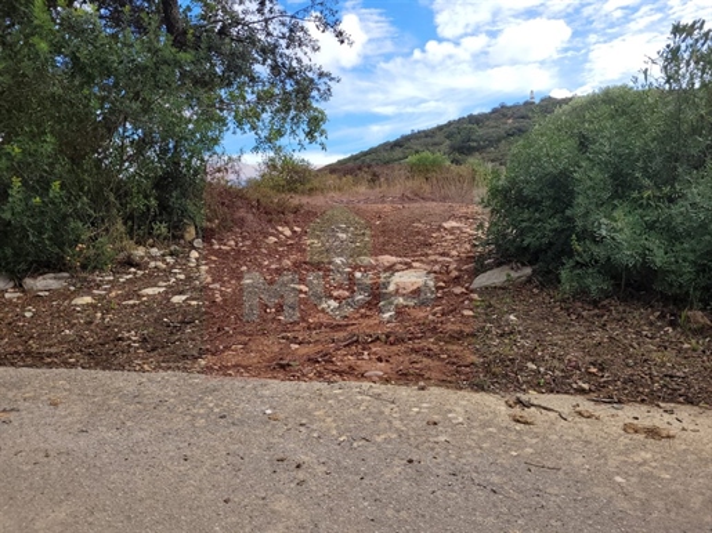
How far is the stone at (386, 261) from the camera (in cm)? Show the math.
Endpoints: (374, 261), (401, 259)
Physical size ≈ 32.9 cm
Size in pixels = √((401 - 374)² + (261 - 259)²) = 27 px
Focal length ≈ 580 px
Distance = focal length · physical size / size in pixels = 580 · 32.9 / 27 = 706.7 cm
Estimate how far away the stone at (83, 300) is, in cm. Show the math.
Endpoints: (71, 303), (94, 299)
Physical size ≈ 21.8 cm
Size in pixels = √((94 - 71)² + (303 - 299)²) = 23 px
Distance = focal length · physical size / size in pixels = 580 · 21.8 / 23 = 549.7 cm
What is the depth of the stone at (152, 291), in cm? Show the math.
Endpoints: (139, 292), (165, 289)
Physical size ≈ 26.1 cm
Size in pixels = √((165 - 139)² + (292 - 289)²) = 26 px
Distance = focal length · physical size / size in pixels = 580 · 26.1 / 26 = 582.2 cm
